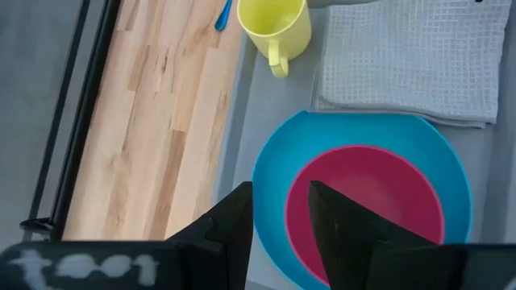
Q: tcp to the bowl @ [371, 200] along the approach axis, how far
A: 6.6 inches.
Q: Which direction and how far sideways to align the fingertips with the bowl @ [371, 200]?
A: Right by 4.7 inches.
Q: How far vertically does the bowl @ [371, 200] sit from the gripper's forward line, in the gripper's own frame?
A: Down by 4.2 inches.
